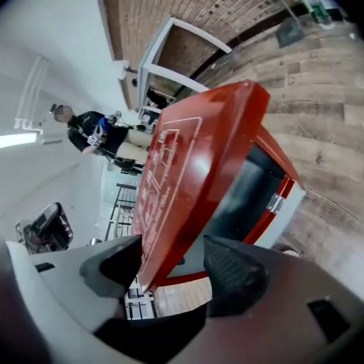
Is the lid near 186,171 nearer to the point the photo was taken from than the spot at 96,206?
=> Yes
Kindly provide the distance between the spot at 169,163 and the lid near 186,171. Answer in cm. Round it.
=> ~4 cm
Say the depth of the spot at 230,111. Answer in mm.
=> 74 mm.
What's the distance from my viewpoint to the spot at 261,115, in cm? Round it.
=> I'd estimate 8 cm.
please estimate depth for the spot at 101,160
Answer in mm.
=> The depth is 4232 mm.
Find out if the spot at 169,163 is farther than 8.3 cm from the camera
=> Yes
